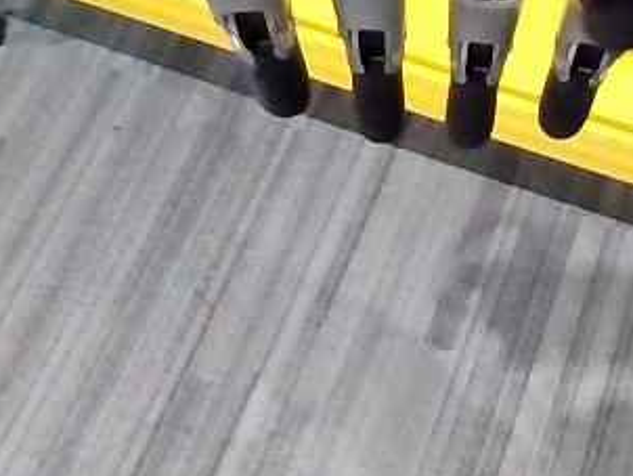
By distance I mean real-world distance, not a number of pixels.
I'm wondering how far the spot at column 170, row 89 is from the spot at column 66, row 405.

About 337 millimeters, straight-line.

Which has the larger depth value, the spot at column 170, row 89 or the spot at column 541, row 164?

That's the spot at column 170, row 89.

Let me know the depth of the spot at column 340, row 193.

673 millimeters.

